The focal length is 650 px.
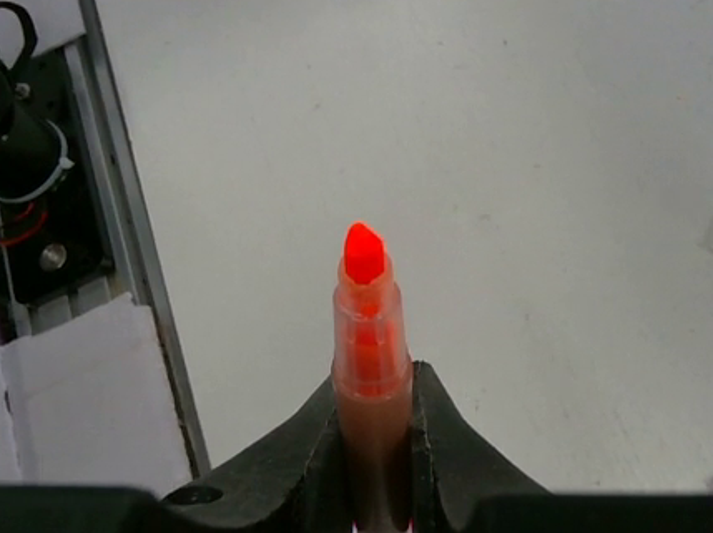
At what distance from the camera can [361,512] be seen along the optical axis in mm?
114

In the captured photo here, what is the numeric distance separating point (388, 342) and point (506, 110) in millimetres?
355

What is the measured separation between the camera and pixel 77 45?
53.6 cm

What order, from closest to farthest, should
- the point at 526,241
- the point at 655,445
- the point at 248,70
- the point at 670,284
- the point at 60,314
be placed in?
the point at 655,445
the point at 670,284
the point at 526,241
the point at 60,314
the point at 248,70

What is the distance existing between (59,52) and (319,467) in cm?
54.0

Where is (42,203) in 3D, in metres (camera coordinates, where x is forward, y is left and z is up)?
(0.467, 0.214, 0.043)

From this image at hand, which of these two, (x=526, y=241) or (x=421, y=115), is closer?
(x=526, y=241)

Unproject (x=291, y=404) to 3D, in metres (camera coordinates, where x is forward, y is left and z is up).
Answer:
(0.379, 0.037, -0.080)

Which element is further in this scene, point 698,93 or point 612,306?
point 698,93

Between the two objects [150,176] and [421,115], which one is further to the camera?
[150,176]

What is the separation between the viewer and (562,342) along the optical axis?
34.8 centimetres

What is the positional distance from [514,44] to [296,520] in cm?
41.2

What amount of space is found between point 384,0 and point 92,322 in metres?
0.295

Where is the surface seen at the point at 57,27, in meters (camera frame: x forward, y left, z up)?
(0.545, 0.235, 0.188)

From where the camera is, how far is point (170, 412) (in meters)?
0.394

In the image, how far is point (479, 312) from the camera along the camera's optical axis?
0.368 m

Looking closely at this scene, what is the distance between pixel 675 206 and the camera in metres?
0.357

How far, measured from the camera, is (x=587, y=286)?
35.5 centimetres

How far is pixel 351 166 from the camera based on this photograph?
42.6 cm

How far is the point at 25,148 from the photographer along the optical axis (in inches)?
17.20

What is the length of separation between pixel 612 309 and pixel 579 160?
9.5 cm

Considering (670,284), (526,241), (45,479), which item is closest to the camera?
(670,284)

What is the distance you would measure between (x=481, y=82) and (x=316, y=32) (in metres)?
0.129
